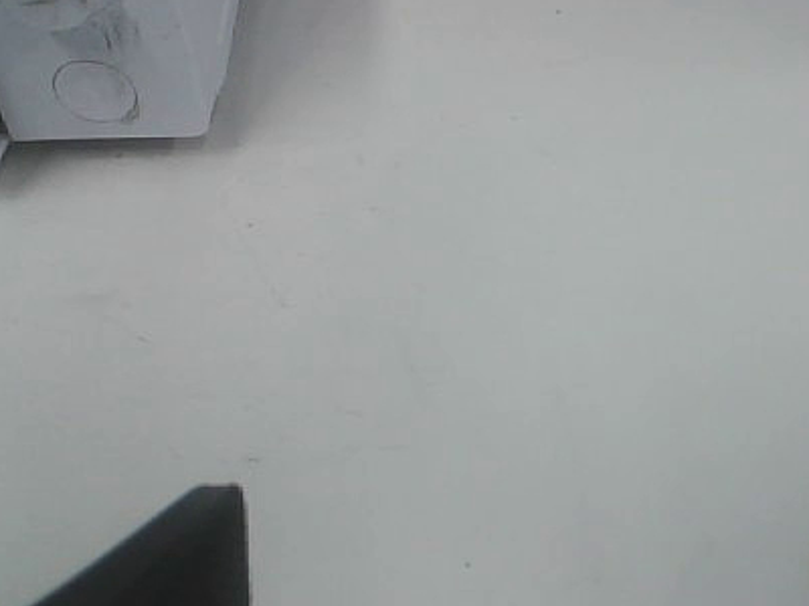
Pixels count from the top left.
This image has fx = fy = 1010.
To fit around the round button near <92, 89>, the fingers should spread 3.6 centimetres.
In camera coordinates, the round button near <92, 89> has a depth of 47.3 centimetres.
